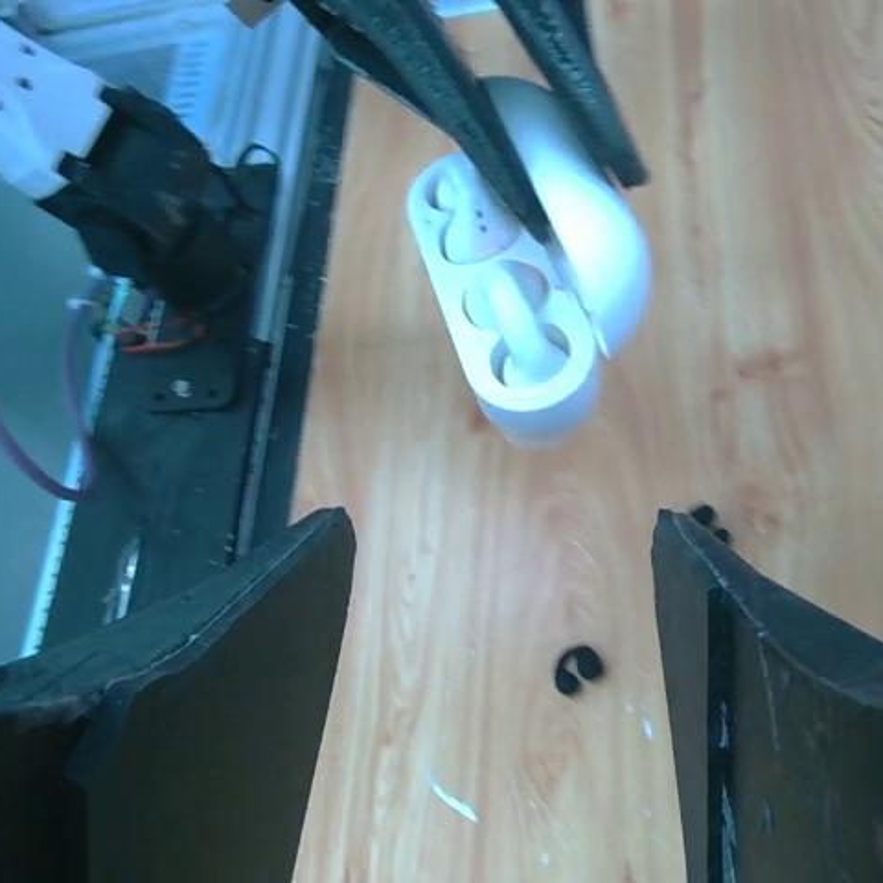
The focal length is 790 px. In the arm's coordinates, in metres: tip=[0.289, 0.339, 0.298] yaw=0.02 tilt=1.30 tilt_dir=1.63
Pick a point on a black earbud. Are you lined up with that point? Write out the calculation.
Black earbud: at (589, 663)
Going straight down, the gripper lands at: (611, 694)
Offset right in the image ~ -0.010 m
Offset up in the image ~ 0.015 m
Image right, in the arm's axes = (cos(yaw), sin(yaw)) = (cos(0.02), sin(0.02)) = (1.000, 0.020)
Image up, in the arm's axes = (-sin(yaw), cos(yaw)) = (-0.020, 1.000)
Move = offset right * image right + offset up * image up = -0.010 * (1.000, 0.020) + 0.015 * (-0.020, 1.000) = (-0.010, 0.015) m
Goal = tip + move = (0.289, 0.339) + (-0.010, 0.015) = (0.279, 0.354) m
Length of the move = sqrt((-0.010)**2 + 0.015**2) = 0.018 m
Lined up (within 0.02 m)? 0.018 < 0.02, so yes
